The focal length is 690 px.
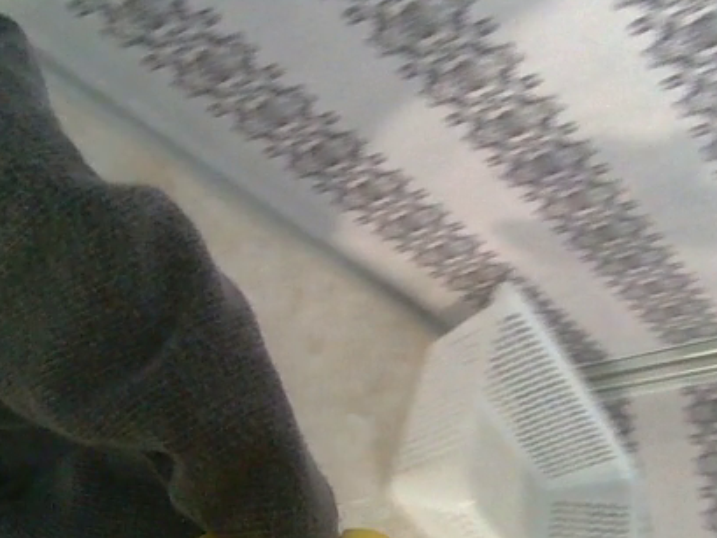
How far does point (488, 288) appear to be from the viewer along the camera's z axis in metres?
0.739

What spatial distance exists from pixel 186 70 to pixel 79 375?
455 mm

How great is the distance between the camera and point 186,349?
0.075 m

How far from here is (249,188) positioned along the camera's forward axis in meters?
0.585

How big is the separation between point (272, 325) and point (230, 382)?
0.489 metres

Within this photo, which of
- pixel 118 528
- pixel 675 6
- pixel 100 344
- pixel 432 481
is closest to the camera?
pixel 100 344

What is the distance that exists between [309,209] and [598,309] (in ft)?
1.162

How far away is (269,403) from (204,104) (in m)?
0.474

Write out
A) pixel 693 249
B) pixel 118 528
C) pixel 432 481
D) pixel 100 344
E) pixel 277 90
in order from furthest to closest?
pixel 693 249 > pixel 432 481 > pixel 277 90 > pixel 118 528 > pixel 100 344

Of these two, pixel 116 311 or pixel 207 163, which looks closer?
pixel 116 311

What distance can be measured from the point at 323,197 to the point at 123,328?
54.2 cm

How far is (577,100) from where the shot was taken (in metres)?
0.513

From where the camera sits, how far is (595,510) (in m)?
0.802

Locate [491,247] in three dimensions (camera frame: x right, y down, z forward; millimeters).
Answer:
(126, -19, 676)

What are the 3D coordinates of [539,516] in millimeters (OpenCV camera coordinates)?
(212, 292, 814)

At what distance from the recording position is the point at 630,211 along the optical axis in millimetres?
622

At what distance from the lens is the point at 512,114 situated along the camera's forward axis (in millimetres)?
526

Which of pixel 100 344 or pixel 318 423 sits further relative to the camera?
pixel 318 423

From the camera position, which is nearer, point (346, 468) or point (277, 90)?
point (277, 90)

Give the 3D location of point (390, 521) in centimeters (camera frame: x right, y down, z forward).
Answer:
(2.8, 22.4, 60.3)

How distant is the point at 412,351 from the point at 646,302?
254 mm

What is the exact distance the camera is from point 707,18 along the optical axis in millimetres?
453

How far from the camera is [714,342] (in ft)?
2.688
